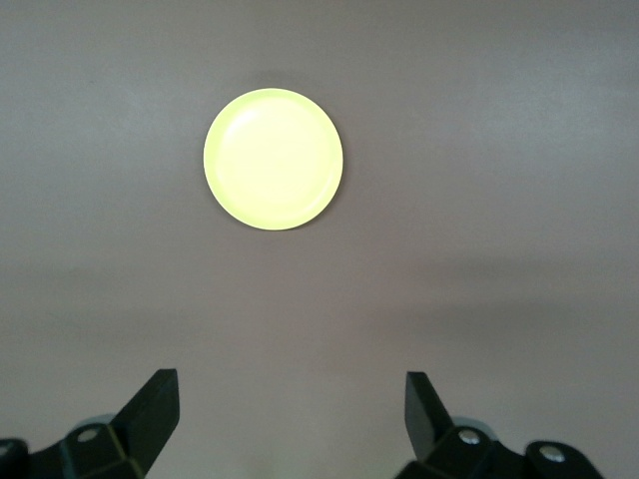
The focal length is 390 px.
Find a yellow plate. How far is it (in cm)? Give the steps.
Position in the image: (274, 160)
Endpoints: (273, 89), (273, 229)
Size in pixels = 229 − 89 = 140 px
Physical size ≈ 18.3 cm
Distance from the camera = focal length × physical size ÷ size in pixels = 390 × 18.3 ÷ 140 = 51.0 cm
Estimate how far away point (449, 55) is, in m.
0.50
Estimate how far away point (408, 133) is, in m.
0.52
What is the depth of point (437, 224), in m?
0.54
